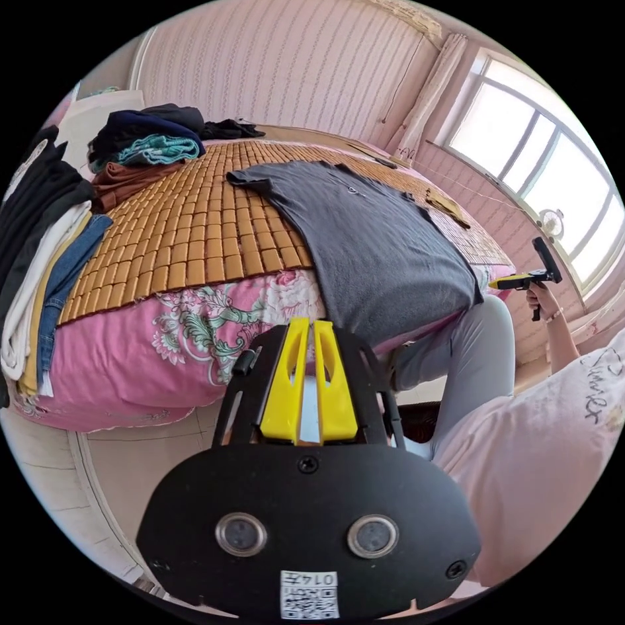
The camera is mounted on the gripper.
Operator: What depth does the camera see the point at (x=217, y=206) at? Tell me briefly.
Robot: The point at (x=217, y=206) is at a depth of 0.267 meters.
Operator: Tell me the distance from the camera to the point at (x=340, y=409). Use a full sentence.
Robot: The picture puts the point at (x=340, y=409) at a depth of 0.066 meters.
Operator: need distance the point at (x=211, y=372) to the point at (x=435, y=247)
Use a full sentence.
Robot: The straight-line distance between the point at (x=211, y=372) and the point at (x=435, y=247) is 0.493 meters.
Operator: How far is the point at (x=328, y=415) away from the point at (x=307, y=288)? Use a full sentence.
Robot: Measured in 3D, the distance from the point at (x=328, y=415) to the point at (x=307, y=288) is 0.171 meters.
